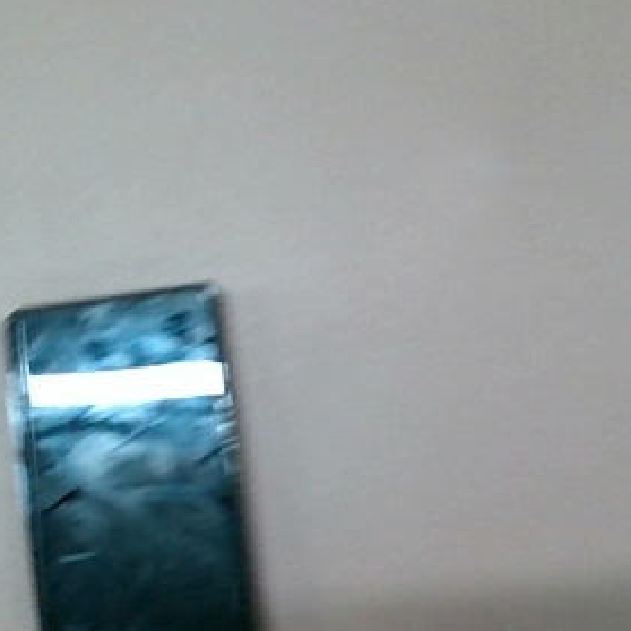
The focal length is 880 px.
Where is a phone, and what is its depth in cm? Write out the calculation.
Position in the image: (118, 405)
Opposite edges: (33, 546), (242, 519)
Size in the image = √((242 - 33)² + (546 - 519)²) = 211 px
Real size ≈ 6.8 cm
Distance = focal length × real size / size in the image = 880 × 6.8 / 211 = 28.4 cm
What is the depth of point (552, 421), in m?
0.295
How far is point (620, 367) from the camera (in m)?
0.296
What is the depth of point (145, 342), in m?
0.286
